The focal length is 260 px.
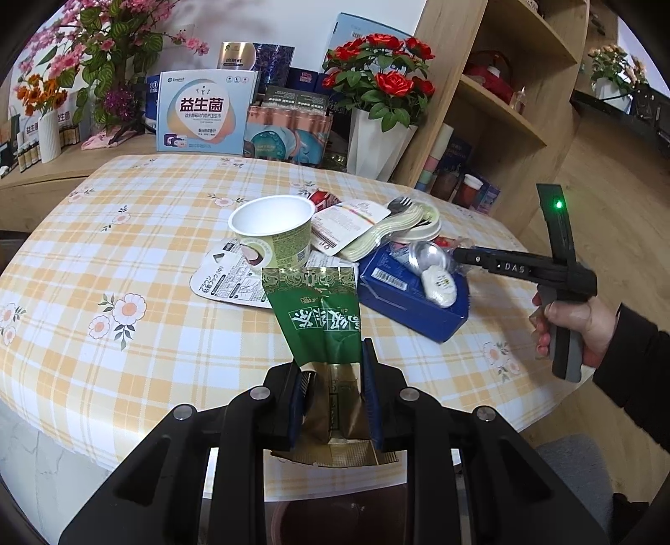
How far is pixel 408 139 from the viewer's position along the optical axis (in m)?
0.589

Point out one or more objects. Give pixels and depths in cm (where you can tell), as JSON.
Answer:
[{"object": "white paper cup", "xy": [274, 233], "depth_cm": 21.9}, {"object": "flat peeled lid", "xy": [228, 281], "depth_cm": 25.9}, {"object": "green tea packet", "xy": [320, 312]}, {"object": "foil lid", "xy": [423, 256], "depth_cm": 28.4}, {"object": "blue box", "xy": [413, 294], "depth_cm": 25.6}, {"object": "printed pouch", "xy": [348, 224], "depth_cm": 30.5}]

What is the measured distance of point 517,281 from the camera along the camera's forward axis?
46.7 centimetres

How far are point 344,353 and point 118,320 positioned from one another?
0.226 m

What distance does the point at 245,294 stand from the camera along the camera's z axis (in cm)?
25.3

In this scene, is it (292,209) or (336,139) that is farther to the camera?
(336,139)

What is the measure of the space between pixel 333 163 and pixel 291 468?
0.735m

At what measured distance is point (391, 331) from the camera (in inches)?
10.70

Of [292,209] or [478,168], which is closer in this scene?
[292,209]

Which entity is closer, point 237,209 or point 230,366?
point 230,366

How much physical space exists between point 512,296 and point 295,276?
48.2 centimetres

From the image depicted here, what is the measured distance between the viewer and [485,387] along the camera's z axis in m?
0.243

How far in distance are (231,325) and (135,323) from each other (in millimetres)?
98

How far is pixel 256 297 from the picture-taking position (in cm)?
25.0

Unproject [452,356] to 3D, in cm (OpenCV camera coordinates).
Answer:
(13.8, 9.1, 26.7)

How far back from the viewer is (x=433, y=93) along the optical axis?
514 mm

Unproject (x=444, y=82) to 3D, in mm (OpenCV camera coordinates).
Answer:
(280, -492, 464)

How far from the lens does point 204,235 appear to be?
0.301 meters
